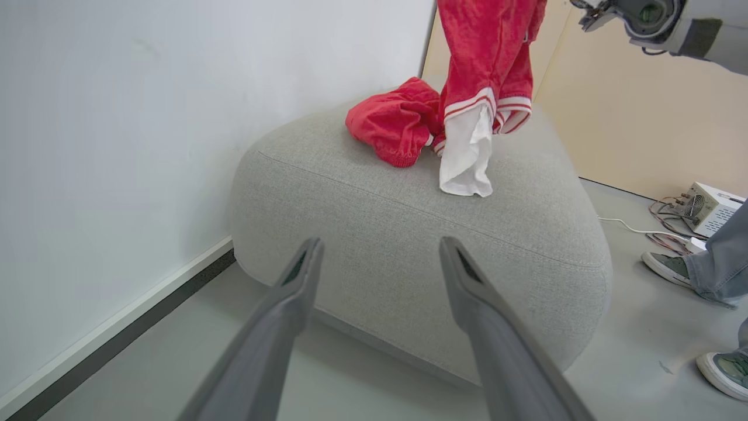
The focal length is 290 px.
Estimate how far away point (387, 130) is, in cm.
36.6
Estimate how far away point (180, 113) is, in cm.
42.4
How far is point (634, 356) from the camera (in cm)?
61.2
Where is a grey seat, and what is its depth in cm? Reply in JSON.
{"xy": [409, 234], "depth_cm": 34.9}
